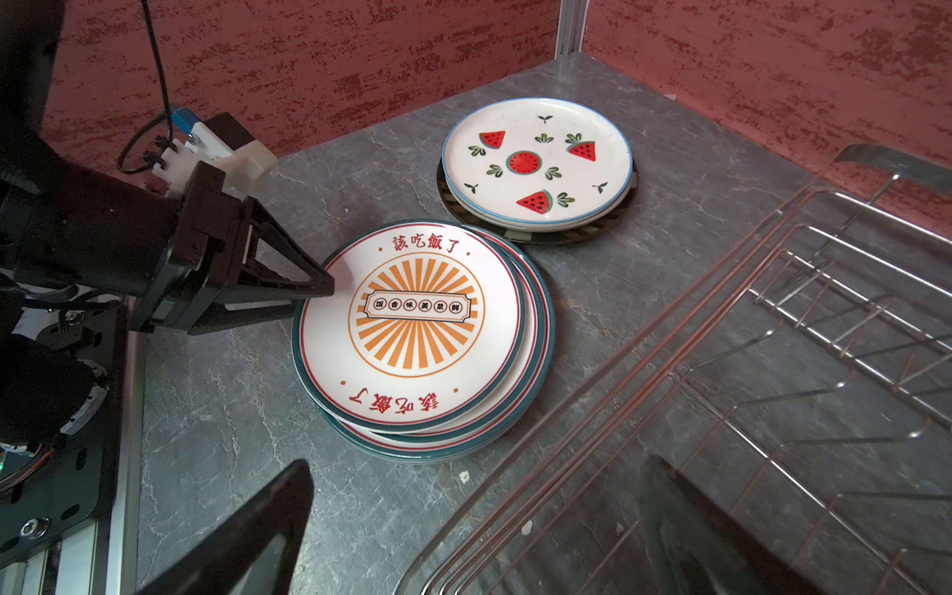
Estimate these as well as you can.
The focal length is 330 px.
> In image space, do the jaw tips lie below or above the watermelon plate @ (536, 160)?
below
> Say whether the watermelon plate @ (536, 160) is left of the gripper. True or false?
false
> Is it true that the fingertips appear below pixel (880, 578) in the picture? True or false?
false
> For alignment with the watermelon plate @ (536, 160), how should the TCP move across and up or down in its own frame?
right 3.2 in, then up 1.5 in
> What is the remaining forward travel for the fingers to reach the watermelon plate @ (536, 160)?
13.4 in
